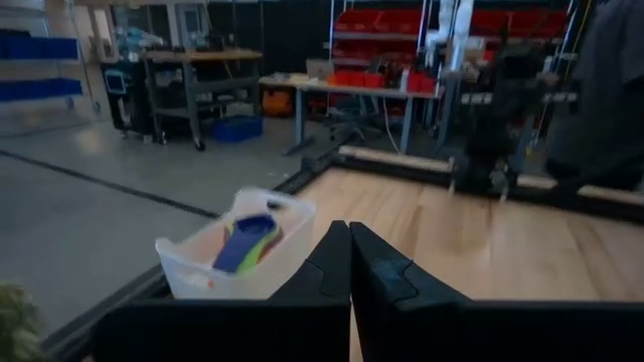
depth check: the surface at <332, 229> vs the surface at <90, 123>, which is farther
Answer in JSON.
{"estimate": "surface at <90, 123>"}
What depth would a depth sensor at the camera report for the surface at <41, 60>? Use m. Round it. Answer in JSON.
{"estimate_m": 4.7}
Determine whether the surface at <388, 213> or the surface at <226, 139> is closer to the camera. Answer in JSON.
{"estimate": "surface at <388, 213>"}
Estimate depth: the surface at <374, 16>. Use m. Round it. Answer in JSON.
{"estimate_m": 3.8}
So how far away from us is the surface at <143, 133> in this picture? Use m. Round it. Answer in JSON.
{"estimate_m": 3.9}
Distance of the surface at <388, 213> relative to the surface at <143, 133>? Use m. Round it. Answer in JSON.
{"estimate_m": 4.0}
